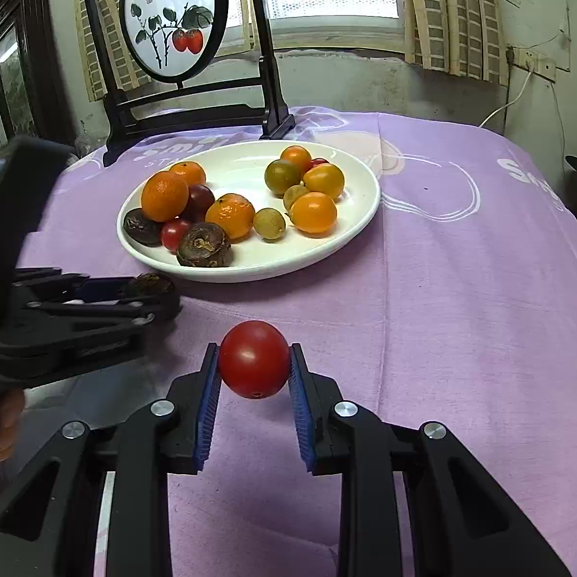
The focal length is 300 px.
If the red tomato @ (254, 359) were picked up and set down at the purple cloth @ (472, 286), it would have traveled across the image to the right.
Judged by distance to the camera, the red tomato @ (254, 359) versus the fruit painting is closer.
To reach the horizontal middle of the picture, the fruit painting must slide right.
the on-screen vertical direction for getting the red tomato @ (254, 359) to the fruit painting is up
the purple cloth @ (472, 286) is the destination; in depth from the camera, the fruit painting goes closer
